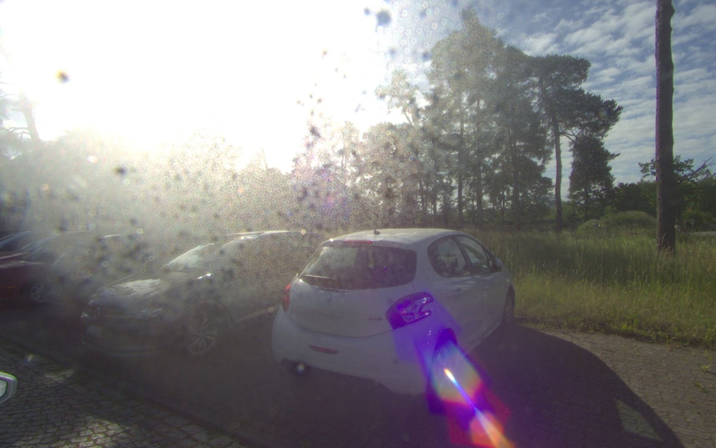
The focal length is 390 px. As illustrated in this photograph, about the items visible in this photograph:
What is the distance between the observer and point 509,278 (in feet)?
17.4

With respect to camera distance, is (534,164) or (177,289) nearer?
(177,289)

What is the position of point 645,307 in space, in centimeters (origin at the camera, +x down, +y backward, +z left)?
(119, -573, -430)

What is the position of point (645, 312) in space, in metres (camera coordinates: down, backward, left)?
(1.19, -5.41, -4.04)

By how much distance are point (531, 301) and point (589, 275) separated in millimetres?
2166

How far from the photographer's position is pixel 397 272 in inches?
128

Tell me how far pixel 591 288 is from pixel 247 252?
601 centimetres

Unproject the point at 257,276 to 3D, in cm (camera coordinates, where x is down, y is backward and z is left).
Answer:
(69, -530, 139)

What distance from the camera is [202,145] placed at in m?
32.3

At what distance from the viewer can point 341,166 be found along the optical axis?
62488 mm

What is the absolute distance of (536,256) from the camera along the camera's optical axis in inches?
381

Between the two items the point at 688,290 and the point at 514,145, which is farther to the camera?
the point at 514,145

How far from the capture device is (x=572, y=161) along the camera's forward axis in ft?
139

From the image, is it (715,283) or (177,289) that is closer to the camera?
(177,289)

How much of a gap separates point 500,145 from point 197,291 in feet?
152

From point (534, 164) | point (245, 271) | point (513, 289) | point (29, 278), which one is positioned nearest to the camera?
point (245, 271)

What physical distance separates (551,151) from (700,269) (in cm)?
3692

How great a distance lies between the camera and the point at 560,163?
4123cm

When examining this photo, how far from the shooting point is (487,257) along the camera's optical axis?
15.8ft

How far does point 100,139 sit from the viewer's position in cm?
1871

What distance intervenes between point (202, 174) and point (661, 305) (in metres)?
31.9

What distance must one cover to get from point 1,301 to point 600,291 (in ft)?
38.8

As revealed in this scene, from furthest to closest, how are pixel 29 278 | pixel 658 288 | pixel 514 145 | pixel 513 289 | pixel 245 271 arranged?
1. pixel 514 145
2. pixel 29 278
3. pixel 658 288
4. pixel 513 289
5. pixel 245 271
